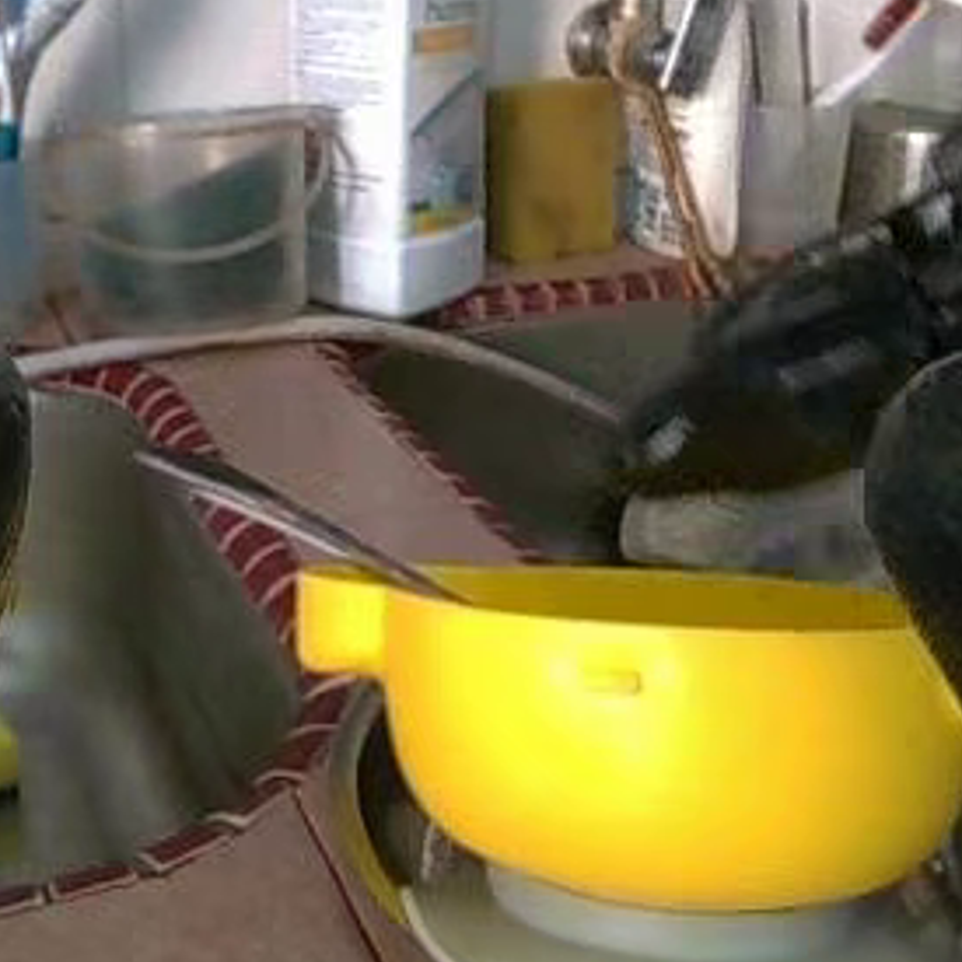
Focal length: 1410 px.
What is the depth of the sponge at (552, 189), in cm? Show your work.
Actual size ≈ 9.3 cm
Opposite edges: (552, 82), (552, 257)
Size in pixels = 257 - 82 = 175 px
Depth = focal length * actual size / size in pixels = 1410 * 9.3 / 175 = 74.9 cm
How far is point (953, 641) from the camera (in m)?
0.092
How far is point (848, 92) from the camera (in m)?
0.768
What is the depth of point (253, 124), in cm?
60.0
